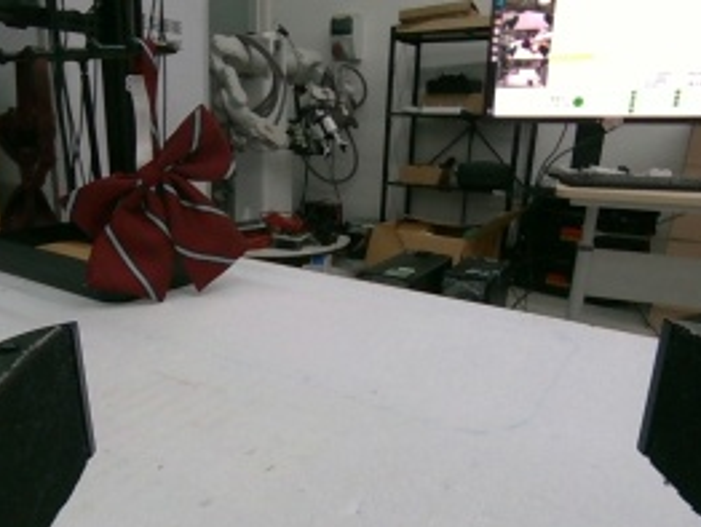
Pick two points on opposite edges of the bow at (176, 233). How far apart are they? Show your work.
Physical size: about 10.0 cm
Edge pixels: (134, 173), (210, 283)
Size in the image = sqrt((210 - 134)^2 + (283 - 173)^2) = 134 px
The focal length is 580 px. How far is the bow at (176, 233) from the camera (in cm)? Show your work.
Distance from the camera = focal length * physical size / size in the image = 580 * 10.0 / 134 = 43.3 cm
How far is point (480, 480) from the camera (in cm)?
23.2
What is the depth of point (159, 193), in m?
0.440
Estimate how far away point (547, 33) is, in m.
1.524
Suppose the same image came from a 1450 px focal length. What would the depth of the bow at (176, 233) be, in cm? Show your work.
Distance from the camera = focal length * physical size / size in the image = 1450 * 10.0 / 134 = 108.2 cm
